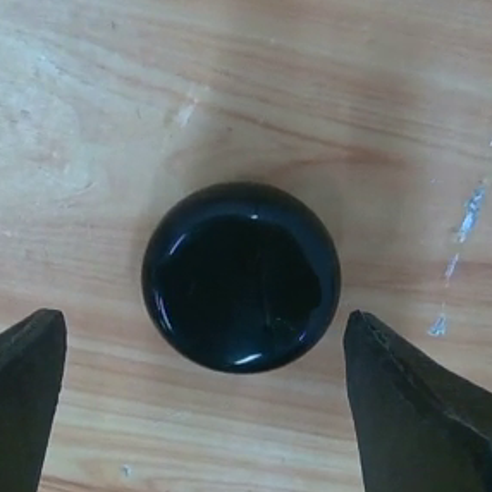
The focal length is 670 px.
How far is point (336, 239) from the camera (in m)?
0.174
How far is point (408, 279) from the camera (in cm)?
17.7
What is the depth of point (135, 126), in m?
0.168
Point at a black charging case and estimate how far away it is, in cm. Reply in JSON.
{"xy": [241, 277], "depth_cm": 16.0}
